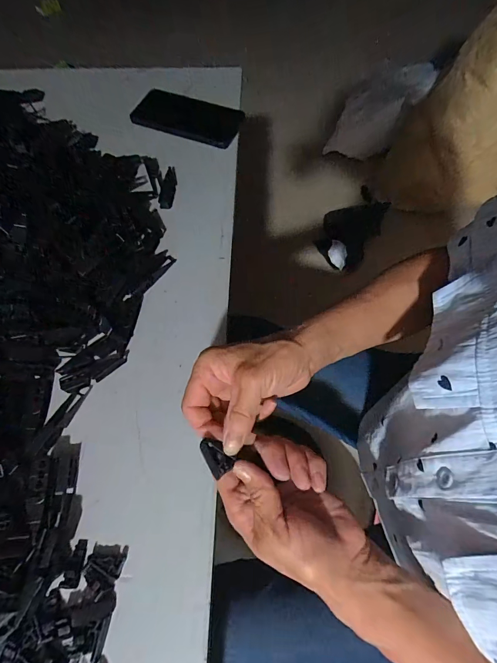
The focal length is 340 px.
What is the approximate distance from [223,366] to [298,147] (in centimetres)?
102.8

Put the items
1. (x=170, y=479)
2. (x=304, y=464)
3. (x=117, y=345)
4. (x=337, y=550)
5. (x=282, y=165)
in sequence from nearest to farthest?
(x=337, y=550) → (x=304, y=464) → (x=170, y=479) → (x=117, y=345) → (x=282, y=165)

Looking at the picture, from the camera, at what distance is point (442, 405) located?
21.8cm

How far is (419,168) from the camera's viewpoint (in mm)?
1022

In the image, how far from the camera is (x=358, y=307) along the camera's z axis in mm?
300

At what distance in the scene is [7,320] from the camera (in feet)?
1.077

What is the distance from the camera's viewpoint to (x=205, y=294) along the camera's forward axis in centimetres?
39.1

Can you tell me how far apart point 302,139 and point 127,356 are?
3.324 feet

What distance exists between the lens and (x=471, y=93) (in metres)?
0.891

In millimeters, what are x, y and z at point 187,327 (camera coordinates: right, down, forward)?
(-68, -5, 374)

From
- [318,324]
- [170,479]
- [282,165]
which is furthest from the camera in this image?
[282,165]

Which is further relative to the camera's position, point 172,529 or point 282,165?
point 282,165

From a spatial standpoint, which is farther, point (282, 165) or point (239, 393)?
point (282, 165)

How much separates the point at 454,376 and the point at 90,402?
0.319 metres

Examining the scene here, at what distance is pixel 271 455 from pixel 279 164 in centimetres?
102.5

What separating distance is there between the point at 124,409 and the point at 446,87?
3.629ft

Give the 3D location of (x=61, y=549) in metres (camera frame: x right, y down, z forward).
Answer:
(-0.155, 0.181, 0.278)

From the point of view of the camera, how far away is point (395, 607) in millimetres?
222

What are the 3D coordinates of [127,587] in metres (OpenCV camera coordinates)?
(-0.100, 0.210, 0.275)

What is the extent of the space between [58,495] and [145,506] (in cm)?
7.6

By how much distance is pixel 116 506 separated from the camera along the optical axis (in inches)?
11.91

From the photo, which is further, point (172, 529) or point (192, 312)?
point (192, 312)

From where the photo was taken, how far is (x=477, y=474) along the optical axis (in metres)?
0.202
